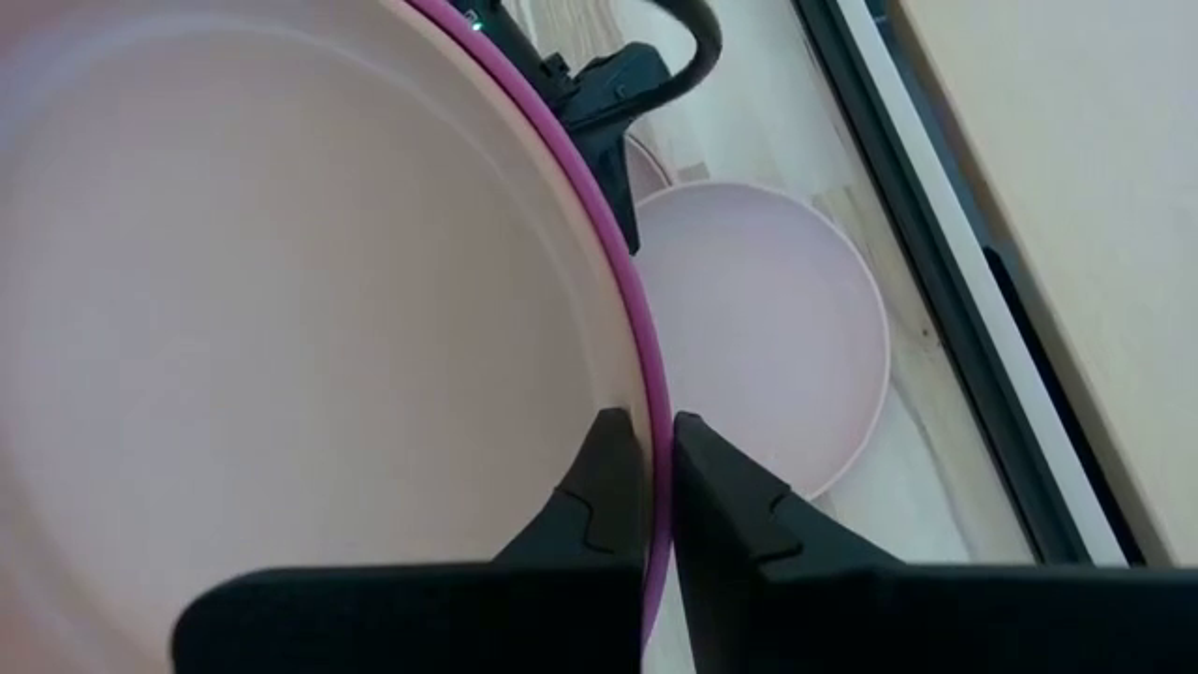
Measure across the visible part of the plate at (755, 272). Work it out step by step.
Real size ≈ 20.7 cm
Edge pixels: (733, 183), (814, 495)
Apparent size = √((814 - 733)² + (495 - 183)²) = 322 px
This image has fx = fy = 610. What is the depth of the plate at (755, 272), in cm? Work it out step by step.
Distance = focal length × real size / apparent size = 610 × 20.7 / 322 = 39.2 cm
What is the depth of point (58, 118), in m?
0.126
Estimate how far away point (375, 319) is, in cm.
13.2
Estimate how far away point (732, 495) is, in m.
0.074
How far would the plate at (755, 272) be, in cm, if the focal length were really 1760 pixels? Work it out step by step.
Distance = focal length × real size / apparent size = 1760 × 20.7 / 322 = 113.1 cm
